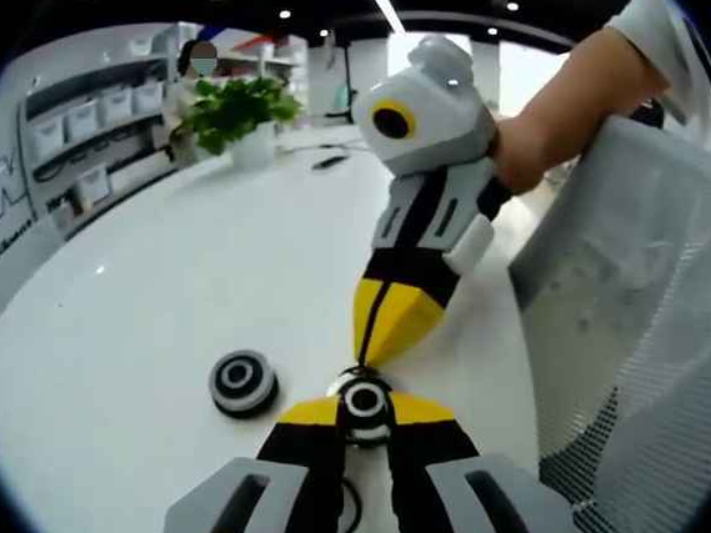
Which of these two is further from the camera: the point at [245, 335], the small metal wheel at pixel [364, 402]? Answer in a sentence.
Between the point at [245, 335] and the small metal wheel at pixel [364, 402], the greater distance from the camera belongs to the point at [245, 335].
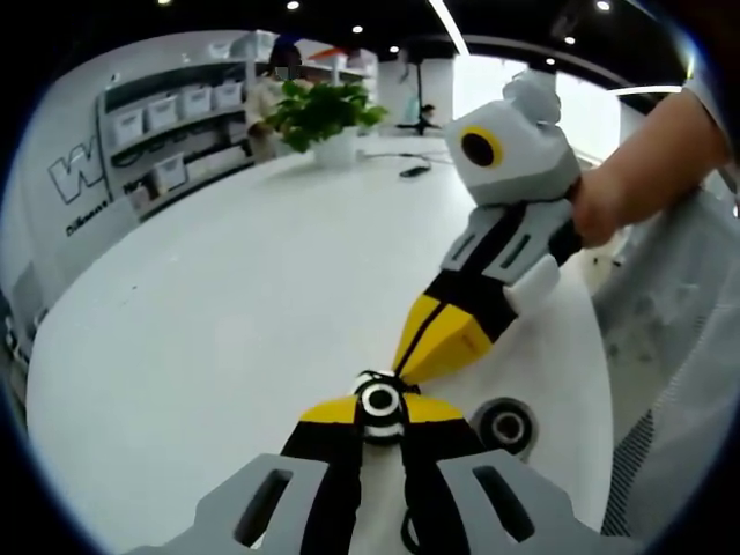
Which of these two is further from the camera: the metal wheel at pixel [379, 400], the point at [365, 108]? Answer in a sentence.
Between the metal wheel at pixel [379, 400] and the point at [365, 108], the greater distance from the camera belongs to the point at [365, 108].
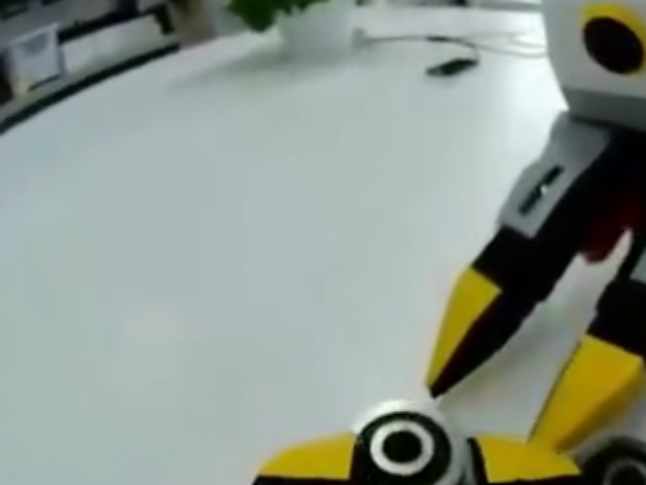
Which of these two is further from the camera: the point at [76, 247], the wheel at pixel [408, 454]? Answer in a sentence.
Between the point at [76, 247] and the wheel at pixel [408, 454], the greater distance from the camera belongs to the point at [76, 247].
